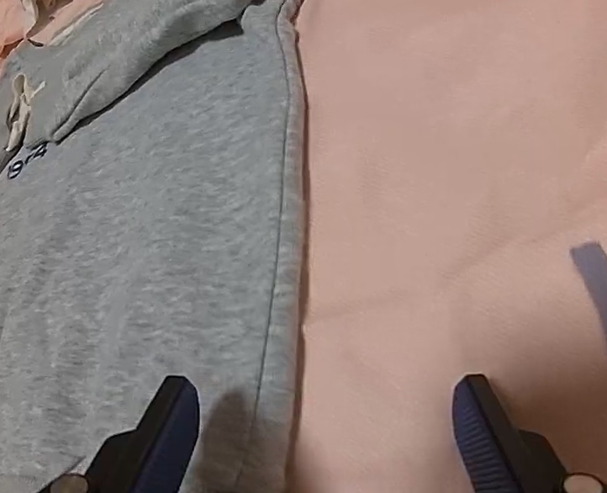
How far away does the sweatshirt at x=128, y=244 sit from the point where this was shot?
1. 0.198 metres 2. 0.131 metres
1
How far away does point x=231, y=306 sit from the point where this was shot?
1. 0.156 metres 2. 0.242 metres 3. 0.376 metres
1
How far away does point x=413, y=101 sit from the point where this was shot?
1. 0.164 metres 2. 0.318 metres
1
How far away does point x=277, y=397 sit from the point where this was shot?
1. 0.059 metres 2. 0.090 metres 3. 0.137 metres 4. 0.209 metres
3
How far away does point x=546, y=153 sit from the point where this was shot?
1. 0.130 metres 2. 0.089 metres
1
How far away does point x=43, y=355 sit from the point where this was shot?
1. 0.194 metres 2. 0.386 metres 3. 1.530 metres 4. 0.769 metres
1
